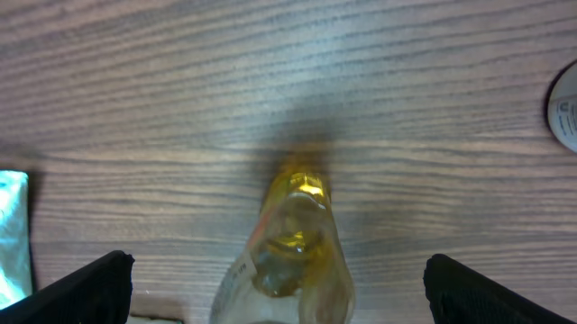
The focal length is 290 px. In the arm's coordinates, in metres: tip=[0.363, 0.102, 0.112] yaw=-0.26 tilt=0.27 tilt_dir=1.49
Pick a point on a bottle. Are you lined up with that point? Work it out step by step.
Bottle: at (287, 283)
Where the gripper would land: (285, 267)
Offset right in the picture ≈ 0.002 m
Offset up in the picture ≈ 0.001 m
Picture right, in the arm's axes = (cos(yaw), sin(yaw)) = (cos(-0.26), sin(-0.26)) = (0.966, -0.257)
Picture up, in the arm's axes = (-sin(yaw), cos(yaw)) = (0.257, 0.966)
Move = offset right · picture right + offset up · picture up = 0.002 · (0.966, -0.257) + 0.001 · (0.257, 0.966) = (0.002, 0.000) m
New position = tip + move = (0.363, 0.102) + (0.002, 0.000) = (0.365, 0.102) m
Length of the move = √(0.002² + 0.000²) = 0.002 m
Lined up (within 0.02 m)? 0.002 < 0.02, so yes
